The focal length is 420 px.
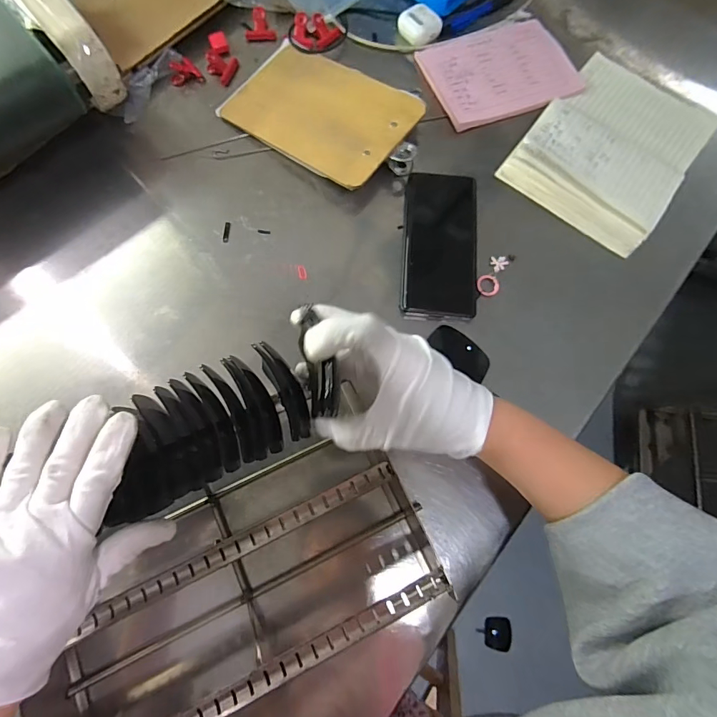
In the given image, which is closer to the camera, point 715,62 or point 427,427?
point 427,427

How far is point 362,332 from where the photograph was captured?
25.3cm

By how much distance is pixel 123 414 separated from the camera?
257mm

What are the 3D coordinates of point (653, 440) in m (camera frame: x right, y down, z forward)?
(0.773, 0.212, 1.185)

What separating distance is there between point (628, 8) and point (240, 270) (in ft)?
2.680

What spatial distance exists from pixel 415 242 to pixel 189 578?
1.241 feet

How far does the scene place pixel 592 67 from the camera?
0.525 m

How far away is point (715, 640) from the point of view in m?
0.232

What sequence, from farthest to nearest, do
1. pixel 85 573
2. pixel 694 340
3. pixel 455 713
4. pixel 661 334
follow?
pixel 694 340 > pixel 661 334 > pixel 455 713 > pixel 85 573

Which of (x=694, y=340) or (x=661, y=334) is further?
(x=694, y=340)

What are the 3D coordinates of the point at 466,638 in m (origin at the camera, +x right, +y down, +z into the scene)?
(0.269, 0.714, 1.131)

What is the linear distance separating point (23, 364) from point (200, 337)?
17.5 centimetres

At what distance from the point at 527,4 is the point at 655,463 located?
1089 millimetres

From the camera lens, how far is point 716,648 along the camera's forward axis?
0.229 m

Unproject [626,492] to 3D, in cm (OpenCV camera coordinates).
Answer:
(16.7, 8.3, 28.2)

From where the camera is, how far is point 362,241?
0.458m

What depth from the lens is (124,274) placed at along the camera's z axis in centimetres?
41.8

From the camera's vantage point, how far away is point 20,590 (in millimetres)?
213

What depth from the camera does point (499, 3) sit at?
0.557 m

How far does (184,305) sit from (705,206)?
0.574 metres

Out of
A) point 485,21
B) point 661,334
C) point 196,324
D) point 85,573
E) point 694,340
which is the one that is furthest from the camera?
point 694,340

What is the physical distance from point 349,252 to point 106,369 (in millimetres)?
279

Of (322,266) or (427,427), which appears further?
(322,266)
